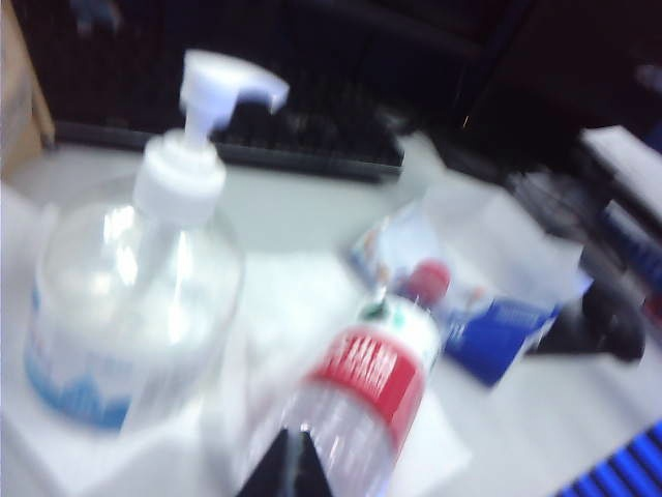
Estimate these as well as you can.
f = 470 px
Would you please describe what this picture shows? This blurry picture shows a clear pump bottle, a plastic bottle with a red label, and an open white and blue packet on a light-coloured surface, with dark objects behind them.
Depth to the sanitizer bottle at (136, 290), please. Tell me briefly. Maybe 177 millimetres.
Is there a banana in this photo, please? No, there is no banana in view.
The spot at pixel (638, 257) closer than the spot at pixel (124, 304)? True or false? false
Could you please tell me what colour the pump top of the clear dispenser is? The pump top is white.
